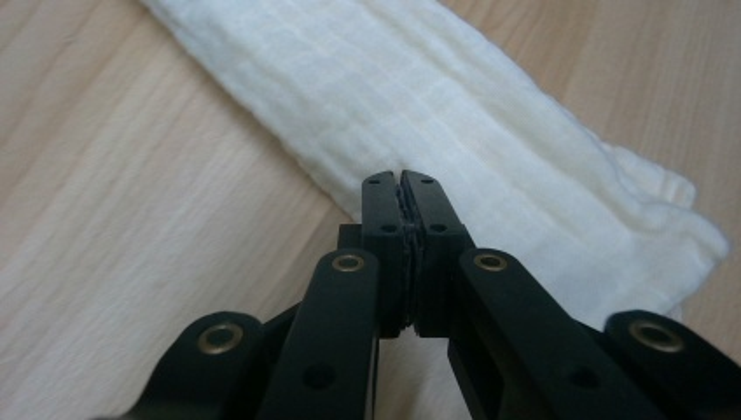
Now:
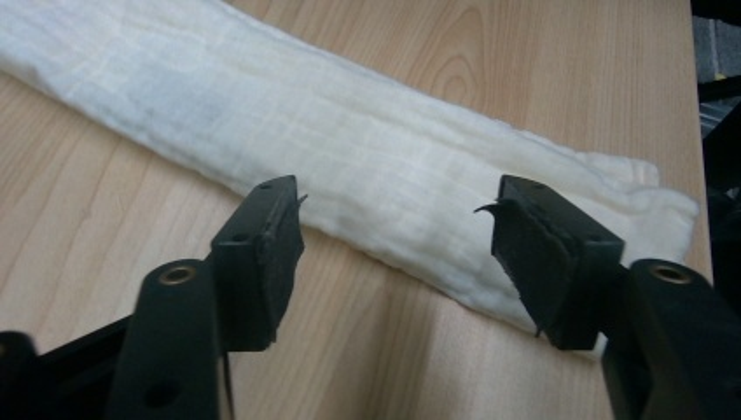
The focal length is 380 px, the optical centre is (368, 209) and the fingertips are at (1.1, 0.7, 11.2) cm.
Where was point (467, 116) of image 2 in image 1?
[477, 40]
